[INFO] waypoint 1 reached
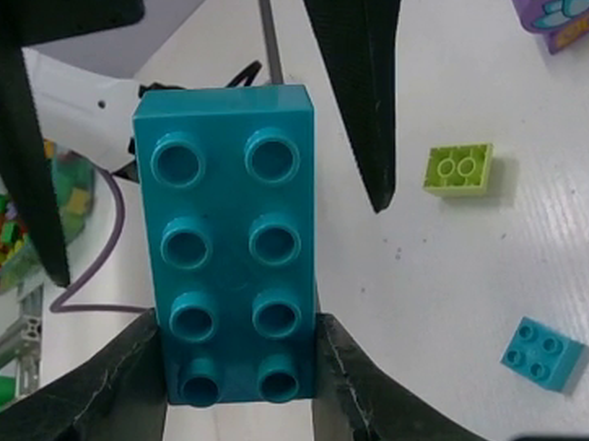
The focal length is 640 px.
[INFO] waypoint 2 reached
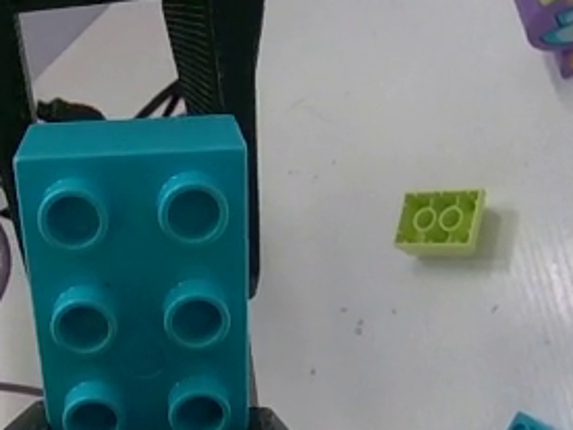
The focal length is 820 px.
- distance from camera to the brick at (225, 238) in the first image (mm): 117
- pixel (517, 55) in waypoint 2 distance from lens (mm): 481
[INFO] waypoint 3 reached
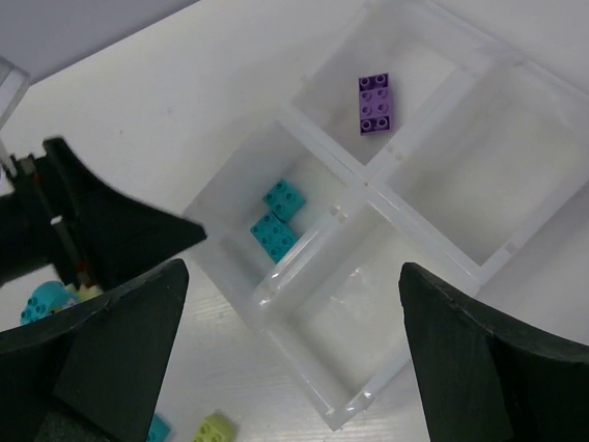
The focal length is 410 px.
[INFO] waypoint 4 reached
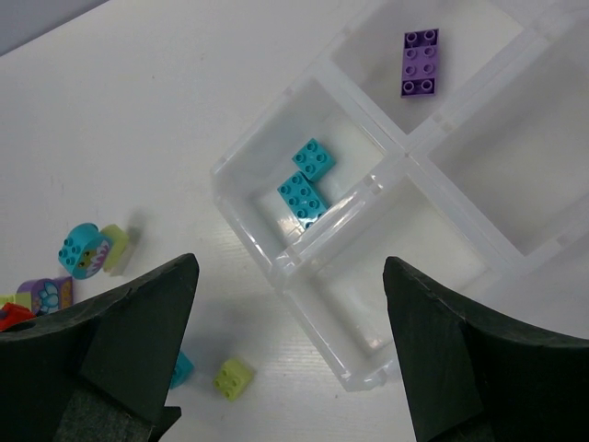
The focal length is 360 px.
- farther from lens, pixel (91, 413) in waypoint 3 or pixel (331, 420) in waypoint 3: pixel (331, 420) in waypoint 3
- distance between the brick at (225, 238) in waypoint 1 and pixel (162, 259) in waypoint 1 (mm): 13
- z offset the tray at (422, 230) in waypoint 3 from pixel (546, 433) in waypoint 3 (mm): 251
